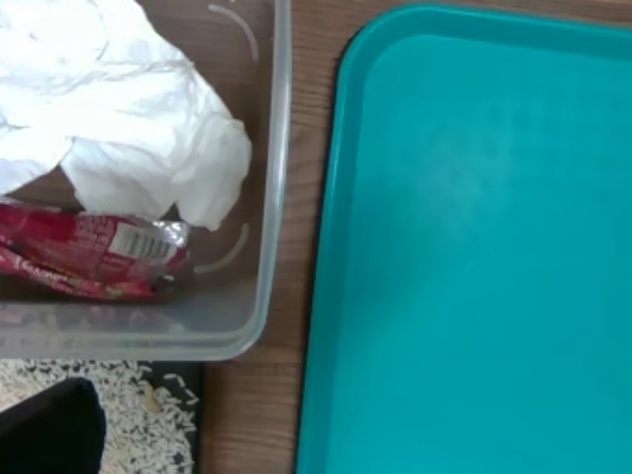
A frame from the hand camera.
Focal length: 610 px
Straight-line range from the fingertips to the red wrapper seen at (97, 255): 26 centimeters.
